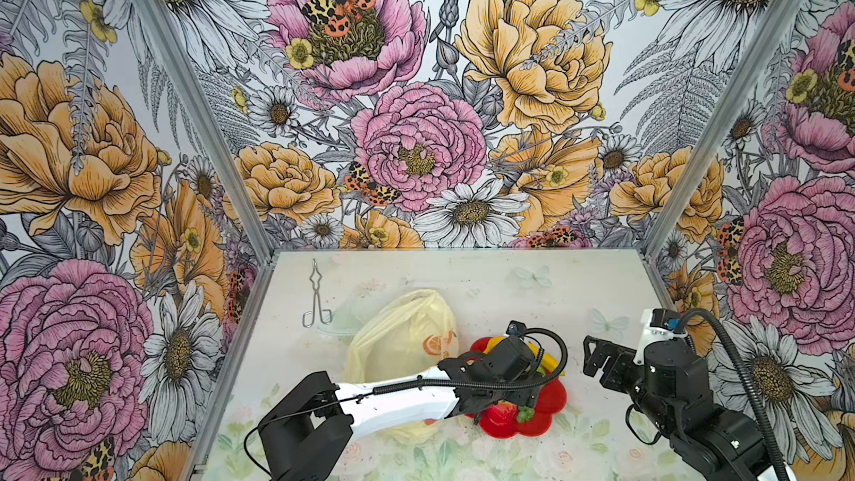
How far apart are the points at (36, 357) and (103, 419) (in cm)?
16.8
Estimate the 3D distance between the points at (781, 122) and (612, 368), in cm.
63.9
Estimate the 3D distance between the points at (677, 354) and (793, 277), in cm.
47.7
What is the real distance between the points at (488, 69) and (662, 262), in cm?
77.9
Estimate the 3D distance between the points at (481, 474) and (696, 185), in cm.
90.8
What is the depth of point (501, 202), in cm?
114.4
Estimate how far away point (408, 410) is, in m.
0.538
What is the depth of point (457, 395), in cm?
57.9
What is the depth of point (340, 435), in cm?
44.3
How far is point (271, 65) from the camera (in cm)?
86.7
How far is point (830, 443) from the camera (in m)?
0.707
